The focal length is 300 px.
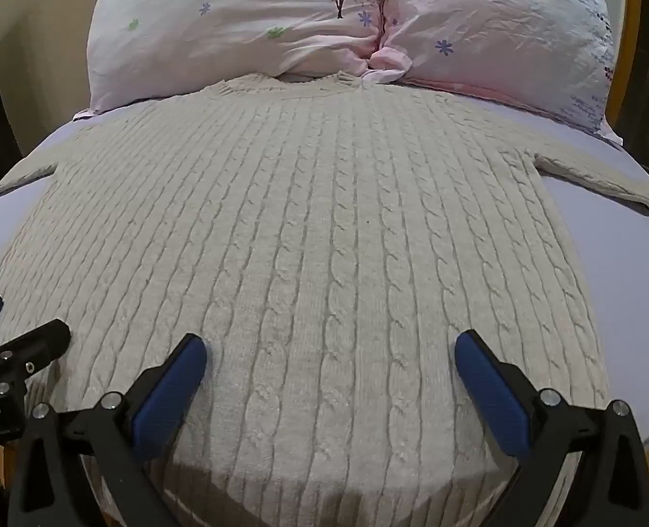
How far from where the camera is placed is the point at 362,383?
104 millimetres

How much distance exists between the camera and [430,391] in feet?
0.330

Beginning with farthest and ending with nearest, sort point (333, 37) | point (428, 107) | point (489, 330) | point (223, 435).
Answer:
point (333, 37) > point (428, 107) > point (489, 330) > point (223, 435)

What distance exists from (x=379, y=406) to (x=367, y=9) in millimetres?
478

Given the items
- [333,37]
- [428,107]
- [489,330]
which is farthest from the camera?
[333,37]

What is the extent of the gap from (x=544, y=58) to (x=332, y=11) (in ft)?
1.053

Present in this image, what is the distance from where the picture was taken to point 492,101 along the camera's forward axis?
1.146ft

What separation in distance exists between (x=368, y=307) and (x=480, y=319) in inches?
2.01

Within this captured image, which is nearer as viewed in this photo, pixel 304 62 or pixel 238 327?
pixel 238 327

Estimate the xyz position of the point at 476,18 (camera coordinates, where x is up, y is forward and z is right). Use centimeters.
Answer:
(33.4, 26.4, 20.5)

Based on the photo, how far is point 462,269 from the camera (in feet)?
0.452

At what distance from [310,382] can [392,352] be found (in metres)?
0.034

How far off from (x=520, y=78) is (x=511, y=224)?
1.089ft

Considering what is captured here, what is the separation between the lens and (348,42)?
1.115 feet

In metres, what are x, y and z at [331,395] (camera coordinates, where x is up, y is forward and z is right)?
(-0.048, 0.102, 0.002)

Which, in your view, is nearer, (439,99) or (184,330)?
(184,330)

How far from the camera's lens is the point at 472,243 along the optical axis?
0.488 ft

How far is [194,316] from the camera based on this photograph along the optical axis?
0.401ft

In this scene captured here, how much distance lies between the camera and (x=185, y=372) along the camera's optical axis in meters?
0.092

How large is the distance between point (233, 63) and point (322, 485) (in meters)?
0.500

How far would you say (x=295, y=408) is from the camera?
0.099 meters

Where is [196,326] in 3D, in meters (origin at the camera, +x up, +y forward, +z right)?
(-0.027, 0.119, -0.055)

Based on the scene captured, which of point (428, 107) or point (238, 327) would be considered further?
point (428, 107)
